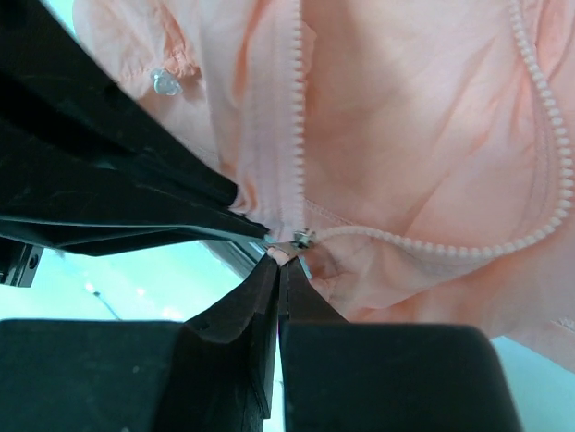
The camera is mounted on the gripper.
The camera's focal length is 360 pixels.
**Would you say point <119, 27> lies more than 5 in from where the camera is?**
yes

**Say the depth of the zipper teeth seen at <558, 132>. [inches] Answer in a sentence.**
Looking through the camera, the zipper teeth seen at <558, 132> is about 5.5 in away.

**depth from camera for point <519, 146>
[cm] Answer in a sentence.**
Point <519, 146> sits 14.8 cm from the camera.

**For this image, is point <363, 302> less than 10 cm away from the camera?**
no

